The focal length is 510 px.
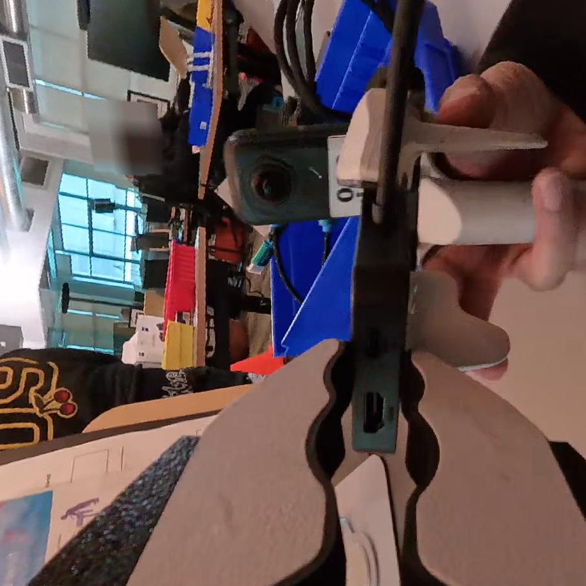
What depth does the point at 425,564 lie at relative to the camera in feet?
0.205

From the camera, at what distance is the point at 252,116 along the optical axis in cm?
391.3

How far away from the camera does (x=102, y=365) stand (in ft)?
5.138

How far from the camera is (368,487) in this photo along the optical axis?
0.519 meters

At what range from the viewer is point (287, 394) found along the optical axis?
0.105 meters

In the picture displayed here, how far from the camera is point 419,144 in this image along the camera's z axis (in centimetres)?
15.5

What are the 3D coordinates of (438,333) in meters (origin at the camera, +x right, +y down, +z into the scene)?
(0.062, 0.018, 0.205)

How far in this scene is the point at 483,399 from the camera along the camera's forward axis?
97mm

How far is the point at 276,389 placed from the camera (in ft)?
0.353

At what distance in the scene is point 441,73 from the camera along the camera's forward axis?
1.434ft
